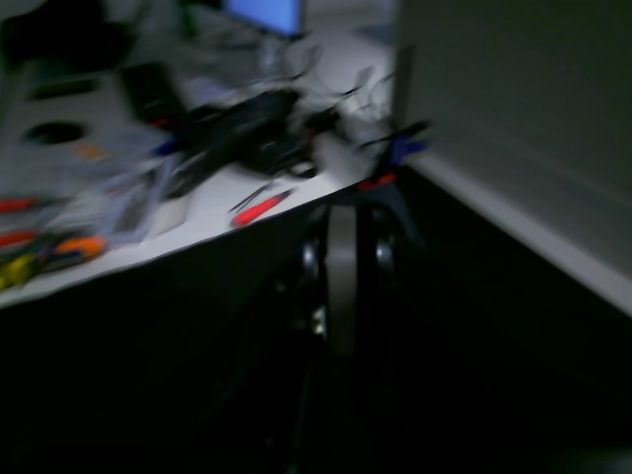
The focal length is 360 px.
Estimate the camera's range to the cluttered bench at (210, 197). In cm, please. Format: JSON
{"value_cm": 63.2}

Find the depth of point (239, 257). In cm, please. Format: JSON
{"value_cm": 52.0}

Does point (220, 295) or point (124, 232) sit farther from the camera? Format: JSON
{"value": "point (124, 232)"}

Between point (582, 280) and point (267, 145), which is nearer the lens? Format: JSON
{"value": "point (582, 280)"}

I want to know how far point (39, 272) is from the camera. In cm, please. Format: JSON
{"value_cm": 53.2}

